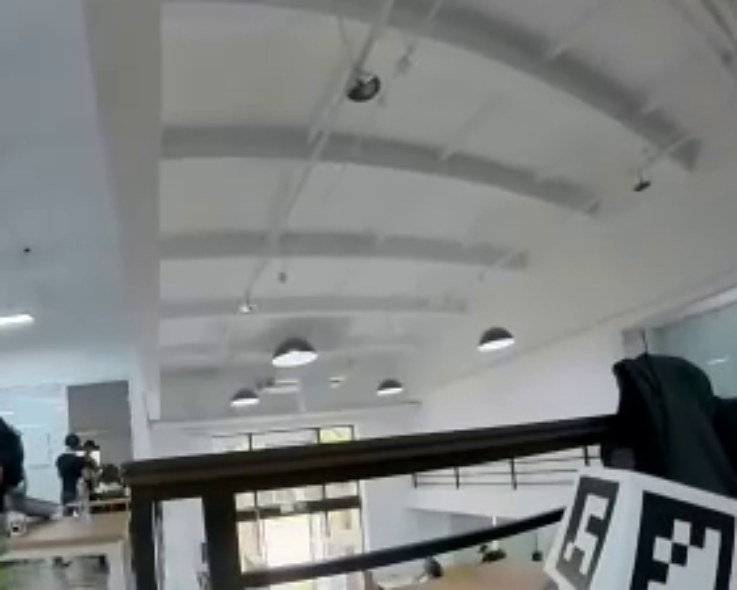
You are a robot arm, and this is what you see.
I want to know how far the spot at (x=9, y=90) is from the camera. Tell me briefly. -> Estimated at 2.15 metres.
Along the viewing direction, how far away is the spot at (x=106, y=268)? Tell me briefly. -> It's roughly 4.57 metres from the lens.
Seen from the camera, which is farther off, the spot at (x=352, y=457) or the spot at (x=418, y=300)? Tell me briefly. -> The spot at (x=418, y=300), I'd say.
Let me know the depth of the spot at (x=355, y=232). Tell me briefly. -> About 5.62 metres.
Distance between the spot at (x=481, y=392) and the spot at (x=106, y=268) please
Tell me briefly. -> Close to 6.75 metres.
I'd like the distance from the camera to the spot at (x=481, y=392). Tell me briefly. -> Estimated at 7.87 metres.
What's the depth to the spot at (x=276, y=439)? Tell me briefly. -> I'd estimate 7.48 metres.
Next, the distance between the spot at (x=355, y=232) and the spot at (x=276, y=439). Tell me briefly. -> The distance is about 4.34 metres.
